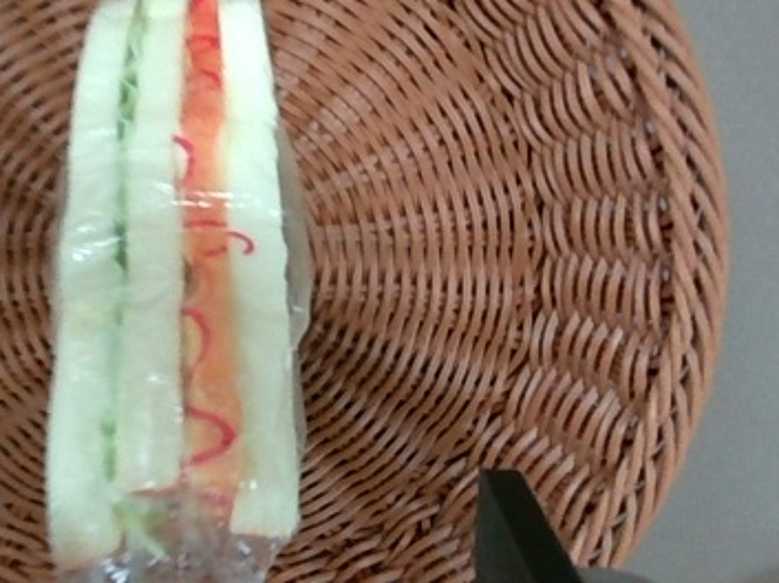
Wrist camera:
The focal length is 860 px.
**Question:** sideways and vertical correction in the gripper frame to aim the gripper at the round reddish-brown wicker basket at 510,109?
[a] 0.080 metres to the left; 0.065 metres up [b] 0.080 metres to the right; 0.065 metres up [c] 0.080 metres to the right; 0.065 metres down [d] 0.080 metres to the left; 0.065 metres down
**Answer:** b

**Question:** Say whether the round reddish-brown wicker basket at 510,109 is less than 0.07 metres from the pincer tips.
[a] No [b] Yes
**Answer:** a

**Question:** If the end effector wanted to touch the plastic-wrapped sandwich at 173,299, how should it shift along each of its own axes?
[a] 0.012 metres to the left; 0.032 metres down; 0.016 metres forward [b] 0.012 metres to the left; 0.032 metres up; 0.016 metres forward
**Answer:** b

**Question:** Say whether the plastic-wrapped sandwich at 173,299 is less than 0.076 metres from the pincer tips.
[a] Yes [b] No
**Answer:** a

